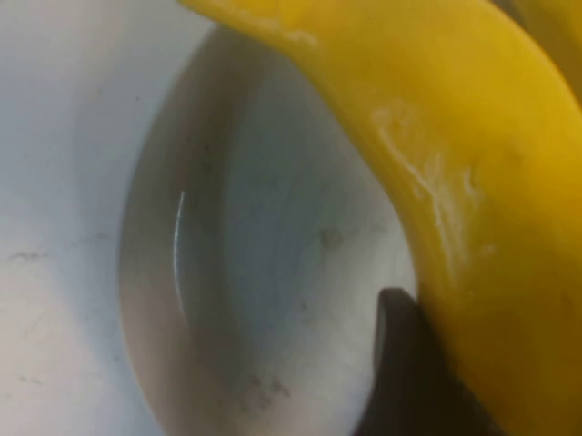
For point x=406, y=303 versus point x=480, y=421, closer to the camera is point x=480, y=421.
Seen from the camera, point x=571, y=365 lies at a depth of 0.087 m.
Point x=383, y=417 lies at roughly 0.070 m from the camera.
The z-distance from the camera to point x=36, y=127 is 0.145 m.
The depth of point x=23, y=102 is 0.143 m.
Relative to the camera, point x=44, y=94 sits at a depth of 0.143 m.
